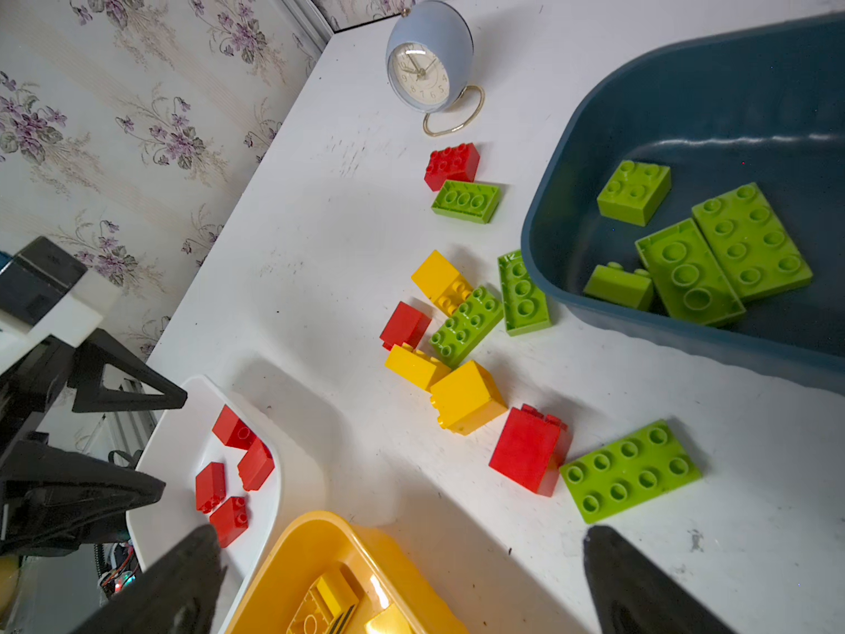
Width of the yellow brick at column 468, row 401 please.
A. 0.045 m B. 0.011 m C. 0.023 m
A
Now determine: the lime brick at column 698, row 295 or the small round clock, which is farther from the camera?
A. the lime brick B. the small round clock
B
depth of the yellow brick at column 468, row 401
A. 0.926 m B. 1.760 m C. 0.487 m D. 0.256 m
D
